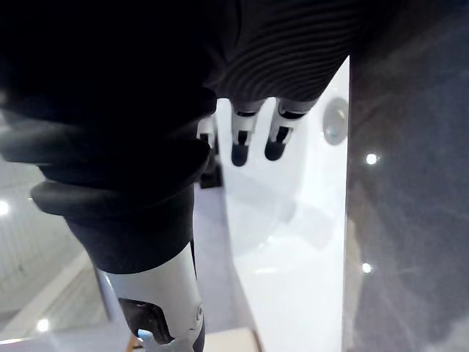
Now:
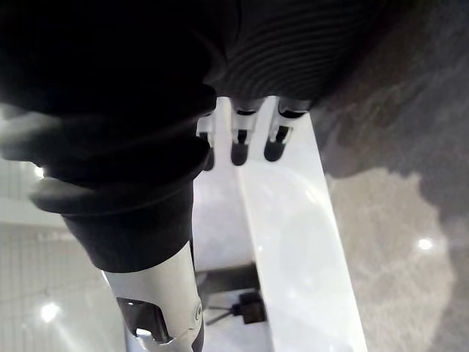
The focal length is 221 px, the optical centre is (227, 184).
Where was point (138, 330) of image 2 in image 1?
on the gripper
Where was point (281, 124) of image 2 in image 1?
on the gripper
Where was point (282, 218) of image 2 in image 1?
hidden
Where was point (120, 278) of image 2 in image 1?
on the gripper
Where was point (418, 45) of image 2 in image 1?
on the gripper
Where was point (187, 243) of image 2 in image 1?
on the gripper
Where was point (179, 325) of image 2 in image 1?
moved
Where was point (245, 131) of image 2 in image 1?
on the gripper
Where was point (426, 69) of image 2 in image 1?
on the gripper
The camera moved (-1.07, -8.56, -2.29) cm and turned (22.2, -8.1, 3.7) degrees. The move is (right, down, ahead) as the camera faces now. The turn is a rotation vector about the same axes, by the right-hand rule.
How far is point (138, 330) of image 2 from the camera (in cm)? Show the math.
In image 1: it moves with the camera, so can't triangulate
Depth ~ 8.6 cm
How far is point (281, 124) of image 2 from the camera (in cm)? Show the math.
In image 1: it moves with the camera, so can't triangulate
Depth ~ 14.5 cm
